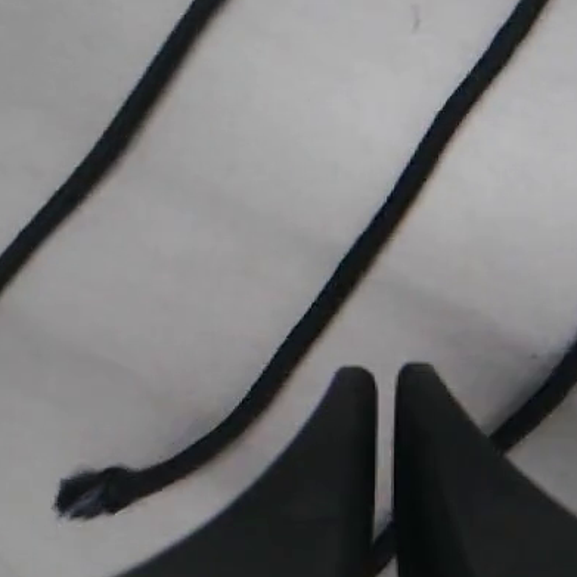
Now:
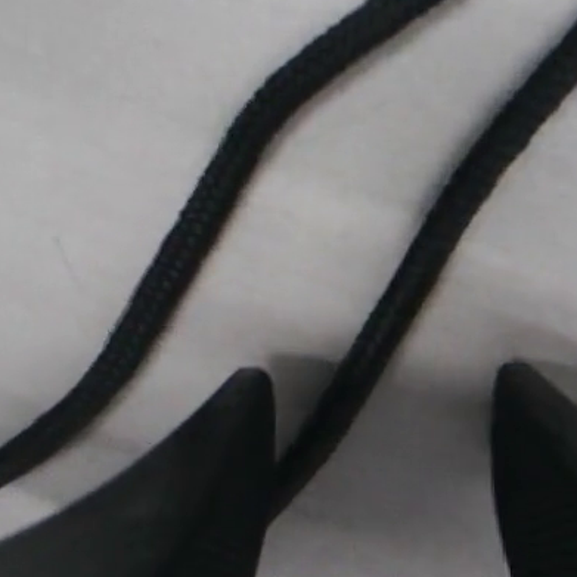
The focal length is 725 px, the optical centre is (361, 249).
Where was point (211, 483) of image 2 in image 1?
on the gripper
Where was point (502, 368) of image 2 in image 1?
on the gripper
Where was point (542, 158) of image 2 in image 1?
[229, 17]
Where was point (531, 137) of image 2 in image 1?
[225, 5]
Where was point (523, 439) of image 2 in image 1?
on the gripper
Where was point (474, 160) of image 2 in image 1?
[194, 14]
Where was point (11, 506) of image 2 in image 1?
out of view
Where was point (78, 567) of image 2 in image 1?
on the gripper
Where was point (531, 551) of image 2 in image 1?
on the gripper
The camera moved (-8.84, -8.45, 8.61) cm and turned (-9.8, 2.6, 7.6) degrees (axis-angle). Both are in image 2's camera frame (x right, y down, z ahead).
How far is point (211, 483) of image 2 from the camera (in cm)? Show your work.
Match in image 1: it moves with the camera, so can't triangulate
Depth ≈ 7.9 cm
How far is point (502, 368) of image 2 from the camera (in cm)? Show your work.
Match in image 1: it moves with the camera, so can't triangulate
Depth ≈ 11.4 cm
